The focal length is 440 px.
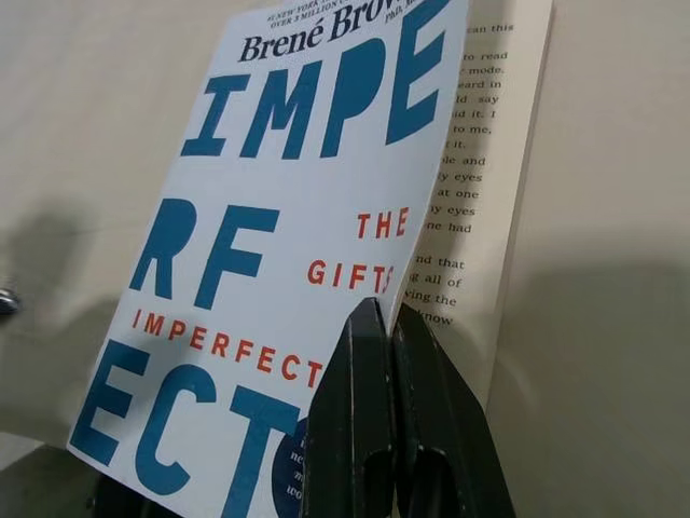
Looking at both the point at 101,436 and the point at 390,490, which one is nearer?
the point at 390,490

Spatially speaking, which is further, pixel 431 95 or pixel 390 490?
pixel 431 95

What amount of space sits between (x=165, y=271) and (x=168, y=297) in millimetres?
10

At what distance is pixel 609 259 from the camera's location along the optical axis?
110mm

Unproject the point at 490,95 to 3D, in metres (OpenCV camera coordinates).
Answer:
(0.046, -0.050, 0.137)

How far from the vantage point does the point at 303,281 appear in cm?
12.4

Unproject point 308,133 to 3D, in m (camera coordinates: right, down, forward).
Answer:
(-0.012, -0.040, 0.144)

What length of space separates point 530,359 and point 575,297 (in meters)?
0.020

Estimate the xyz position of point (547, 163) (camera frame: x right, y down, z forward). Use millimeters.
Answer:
(58, -26, 125)

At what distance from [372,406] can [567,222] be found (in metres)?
0.080

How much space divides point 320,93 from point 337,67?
1.1 cm

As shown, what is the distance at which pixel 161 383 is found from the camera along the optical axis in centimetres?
13.9

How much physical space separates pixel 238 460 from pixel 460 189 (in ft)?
0.321

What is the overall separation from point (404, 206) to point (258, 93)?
89 millimetres

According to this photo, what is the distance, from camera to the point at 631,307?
10.5 cm

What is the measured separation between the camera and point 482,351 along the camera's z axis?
11.0 cm

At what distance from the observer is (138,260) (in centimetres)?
16.2

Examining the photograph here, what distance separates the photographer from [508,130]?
130mm

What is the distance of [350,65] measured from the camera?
14.4cm

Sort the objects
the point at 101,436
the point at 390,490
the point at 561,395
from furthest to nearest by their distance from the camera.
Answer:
the point at 101,436 → the point at 561,395 → the point at 390,490

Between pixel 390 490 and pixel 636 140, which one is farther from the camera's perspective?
pixel 636 140

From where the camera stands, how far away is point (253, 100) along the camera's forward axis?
166 millimetres

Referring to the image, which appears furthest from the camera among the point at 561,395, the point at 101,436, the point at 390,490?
the point at 101,436
